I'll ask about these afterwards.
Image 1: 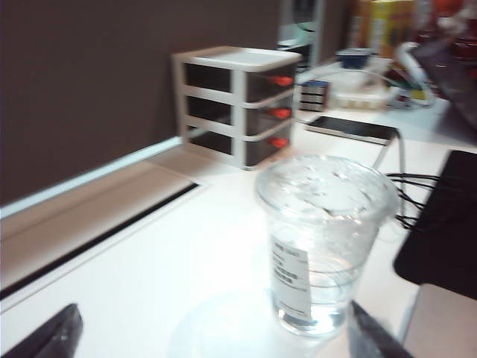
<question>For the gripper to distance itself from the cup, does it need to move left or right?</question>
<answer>Left.</answer>
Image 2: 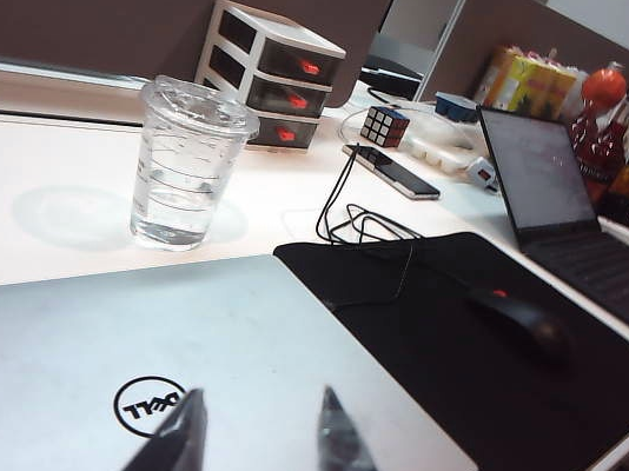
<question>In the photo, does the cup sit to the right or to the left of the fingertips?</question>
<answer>Left.</answer>
